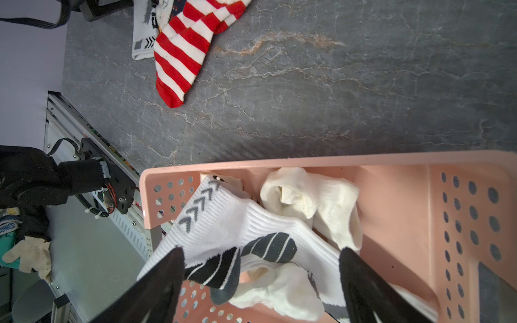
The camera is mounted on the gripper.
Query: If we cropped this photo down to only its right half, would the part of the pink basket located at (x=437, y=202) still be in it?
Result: Yes.
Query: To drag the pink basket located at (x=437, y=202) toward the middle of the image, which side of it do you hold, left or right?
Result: Left.
